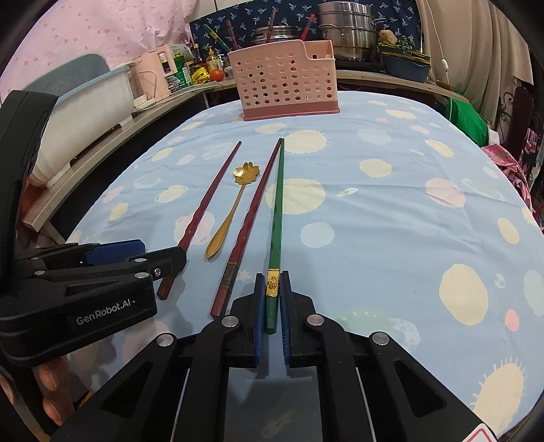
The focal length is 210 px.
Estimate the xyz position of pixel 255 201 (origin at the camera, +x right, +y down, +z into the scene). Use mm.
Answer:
(-16, -24, 187)

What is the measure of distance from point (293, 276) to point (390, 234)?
0.08m

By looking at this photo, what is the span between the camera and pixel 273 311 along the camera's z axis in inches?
4.43

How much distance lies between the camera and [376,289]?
11.3 cm

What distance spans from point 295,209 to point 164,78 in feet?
2.96

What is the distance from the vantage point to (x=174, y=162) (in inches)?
11.59

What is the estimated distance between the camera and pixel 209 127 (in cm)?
37.9

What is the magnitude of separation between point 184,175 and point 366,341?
0.27 metres

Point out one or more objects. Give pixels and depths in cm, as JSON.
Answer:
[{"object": "green chopstick", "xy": [277, 211], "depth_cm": 17.2}]

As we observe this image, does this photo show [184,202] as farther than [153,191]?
No

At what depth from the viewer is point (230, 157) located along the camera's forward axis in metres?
0.26

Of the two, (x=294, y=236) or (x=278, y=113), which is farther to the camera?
(x=278, y=113)

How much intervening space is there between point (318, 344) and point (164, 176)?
0.29m

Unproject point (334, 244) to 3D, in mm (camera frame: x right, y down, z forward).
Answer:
(42, 11, 142)

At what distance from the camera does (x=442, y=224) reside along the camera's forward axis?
0.13 metres

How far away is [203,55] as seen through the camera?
0.90 metres

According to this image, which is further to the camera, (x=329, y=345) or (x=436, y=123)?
(x=436, y=123)

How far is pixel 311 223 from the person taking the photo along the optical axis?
15.9 cm
